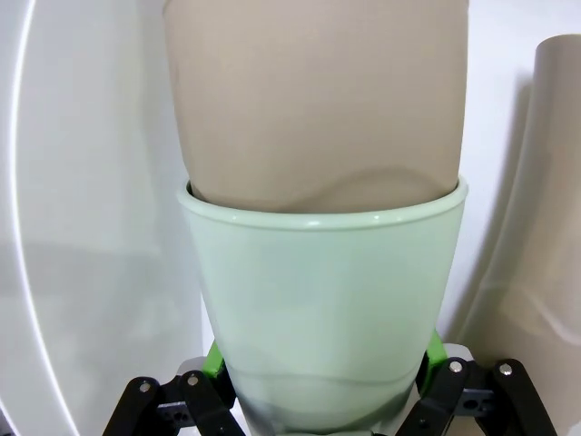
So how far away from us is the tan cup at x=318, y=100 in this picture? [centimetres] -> 5.5
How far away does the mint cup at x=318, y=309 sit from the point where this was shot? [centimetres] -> 6.7
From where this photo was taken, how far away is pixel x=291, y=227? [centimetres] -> 6.0
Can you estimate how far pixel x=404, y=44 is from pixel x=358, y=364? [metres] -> 0.071
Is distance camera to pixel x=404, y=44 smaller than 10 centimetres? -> yes
